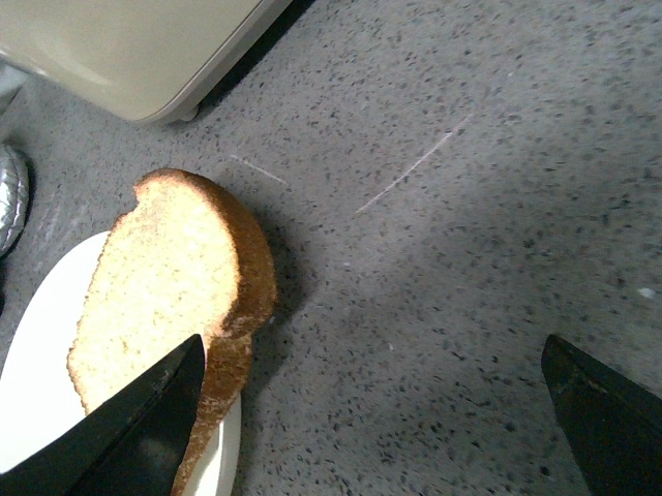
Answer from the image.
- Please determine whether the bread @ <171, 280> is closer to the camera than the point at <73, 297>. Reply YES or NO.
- YES
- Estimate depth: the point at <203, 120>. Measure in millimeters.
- about 226mm
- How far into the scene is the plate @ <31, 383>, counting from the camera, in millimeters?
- about 246mm
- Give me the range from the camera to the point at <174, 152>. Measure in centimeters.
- about 23.4cm
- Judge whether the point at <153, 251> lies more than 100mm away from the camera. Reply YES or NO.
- YES
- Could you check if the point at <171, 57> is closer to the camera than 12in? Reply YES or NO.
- YES
